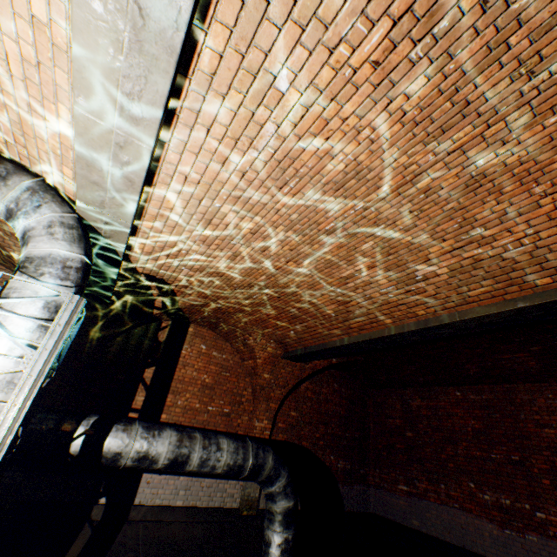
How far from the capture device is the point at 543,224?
2.80 meters

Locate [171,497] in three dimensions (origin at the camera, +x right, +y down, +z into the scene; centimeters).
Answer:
(-243, 495, 629)

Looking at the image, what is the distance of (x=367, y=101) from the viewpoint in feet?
6.84

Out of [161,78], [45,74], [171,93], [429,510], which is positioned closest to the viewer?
[161,78]

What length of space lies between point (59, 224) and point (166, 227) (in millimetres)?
1081

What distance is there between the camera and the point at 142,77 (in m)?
1.78

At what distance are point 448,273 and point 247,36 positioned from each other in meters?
3.45

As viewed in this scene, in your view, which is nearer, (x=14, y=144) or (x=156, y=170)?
(x=156, y=170)

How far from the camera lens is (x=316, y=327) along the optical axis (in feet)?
19.9

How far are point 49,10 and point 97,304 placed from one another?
5.32m

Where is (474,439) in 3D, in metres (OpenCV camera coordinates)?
(5.24, 4.31, 7.44)

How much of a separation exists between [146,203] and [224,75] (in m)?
1.72

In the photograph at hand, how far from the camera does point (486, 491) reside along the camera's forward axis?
22.5ft

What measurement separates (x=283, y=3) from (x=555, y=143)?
2.31 m

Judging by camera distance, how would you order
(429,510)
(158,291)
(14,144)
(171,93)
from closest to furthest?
(171,93) → (14,144) → (158,291) → (429,510)

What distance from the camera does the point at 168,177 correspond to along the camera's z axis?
274cm

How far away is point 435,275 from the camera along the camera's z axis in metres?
3.79

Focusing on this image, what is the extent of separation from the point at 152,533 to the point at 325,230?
686 cm

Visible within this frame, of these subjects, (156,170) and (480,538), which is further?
(480,538)

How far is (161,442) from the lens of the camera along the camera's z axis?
14.1 ft

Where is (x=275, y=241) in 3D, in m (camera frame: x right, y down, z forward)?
(-0.04, -0.52, 3.88)

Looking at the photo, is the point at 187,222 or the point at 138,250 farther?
the point at 138,250

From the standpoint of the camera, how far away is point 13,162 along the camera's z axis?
296 centimetres
